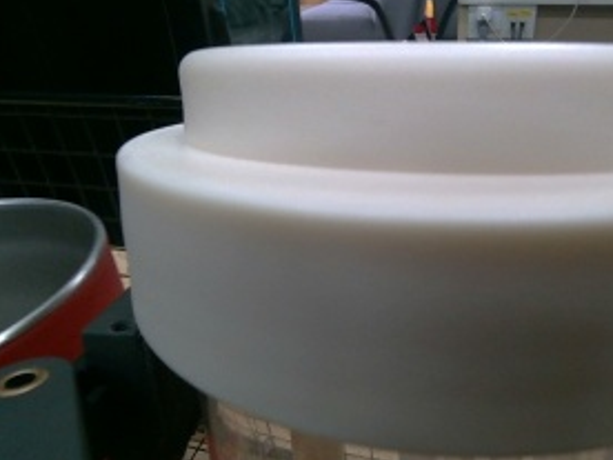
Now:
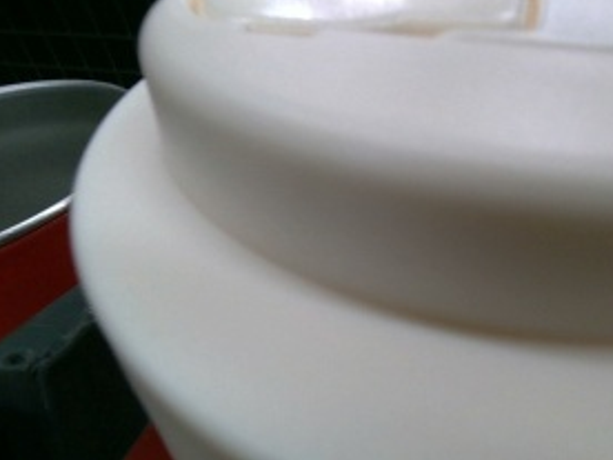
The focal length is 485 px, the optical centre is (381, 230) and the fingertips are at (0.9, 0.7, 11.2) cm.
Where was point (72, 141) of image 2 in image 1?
[46, 259]
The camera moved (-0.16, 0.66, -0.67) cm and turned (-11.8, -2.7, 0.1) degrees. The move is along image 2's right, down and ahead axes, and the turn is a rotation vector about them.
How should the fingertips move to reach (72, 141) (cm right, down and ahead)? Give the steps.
Match in image 1: (46, 259)
Lens distortion: small
Corrected for the turn = (46, 259) rotated by (11.8, 2.7, -0.1) degrees = (76, 160)
Shift in y = 160 − 141 = 19 px
Pixels from centre = 160 − 230 = -70 px
Depth = (focal length × move down − pixels from centre × move ahead) / shift = (485 × 0.66 − (-70) × (-0.67)) / 19 = (320.1 − 46.9) / 19 = 273.2 / 19 = 14.4 cm
Right of the camera = (x − centre x) × depth / focal length = (72 − 381) × 14.4 / 485 = -9.2 cm
Down from the camera = (y − centre y) × depth / focal length = (141 − 230) × 14.4 / 485 = -2.6 cm
Offset = (right, down, depth) − fingertips = (-9.2, -2.6, 14.4) − (0.9, 0.7, 11.2) = (-10.1, -3.3, 3.2) cm
Is that point where the fingertips would close? no
